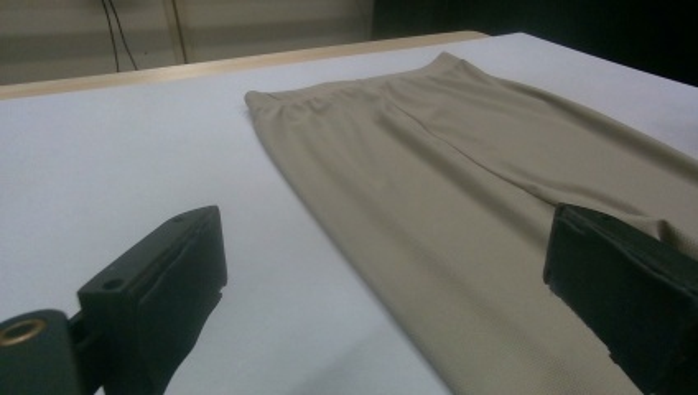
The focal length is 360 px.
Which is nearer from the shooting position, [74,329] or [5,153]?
[74,329]

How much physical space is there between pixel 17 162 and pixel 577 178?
1.318 ft

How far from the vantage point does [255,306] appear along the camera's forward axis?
0.169 m

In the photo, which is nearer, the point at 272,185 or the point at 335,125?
the point at 272,185

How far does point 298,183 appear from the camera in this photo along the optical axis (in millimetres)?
243

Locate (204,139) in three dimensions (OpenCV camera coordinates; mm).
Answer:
(-113, -46, 278)

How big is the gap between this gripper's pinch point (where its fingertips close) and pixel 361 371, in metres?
0.076

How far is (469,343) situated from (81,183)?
0.247 metres

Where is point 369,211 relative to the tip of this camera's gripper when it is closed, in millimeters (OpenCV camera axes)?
(3, 1, 114)

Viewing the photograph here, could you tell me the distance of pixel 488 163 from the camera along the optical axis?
28.1 cm

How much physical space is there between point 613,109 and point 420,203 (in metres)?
0.306

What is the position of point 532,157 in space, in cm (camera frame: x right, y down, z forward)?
(15.2, -3.4, 29.5)

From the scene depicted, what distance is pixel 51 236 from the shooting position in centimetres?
19.3

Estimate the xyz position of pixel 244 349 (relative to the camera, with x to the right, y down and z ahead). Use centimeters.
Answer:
(-4.5, 6.5, 15.3)

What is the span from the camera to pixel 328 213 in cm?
22.3

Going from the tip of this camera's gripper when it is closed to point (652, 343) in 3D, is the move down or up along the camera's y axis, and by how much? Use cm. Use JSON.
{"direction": "down", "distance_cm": 1.8}

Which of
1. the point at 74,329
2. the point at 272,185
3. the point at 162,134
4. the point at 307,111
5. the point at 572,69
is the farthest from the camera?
the point at 572,69

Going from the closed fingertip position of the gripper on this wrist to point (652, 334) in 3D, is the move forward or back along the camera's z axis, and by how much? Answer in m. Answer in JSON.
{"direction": "back", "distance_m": 0.051}

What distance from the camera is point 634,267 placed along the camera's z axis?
66 mm

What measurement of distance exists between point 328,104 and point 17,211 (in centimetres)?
23.5

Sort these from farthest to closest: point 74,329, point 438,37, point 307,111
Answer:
point 438,37 → point 307,111 → point 74,329

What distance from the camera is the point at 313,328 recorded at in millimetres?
163

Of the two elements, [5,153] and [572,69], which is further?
[572,69]

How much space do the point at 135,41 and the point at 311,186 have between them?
1.345 m

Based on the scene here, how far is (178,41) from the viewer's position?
133.3 centimetres

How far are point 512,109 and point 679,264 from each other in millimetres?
336

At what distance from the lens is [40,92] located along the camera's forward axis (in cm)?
35.8
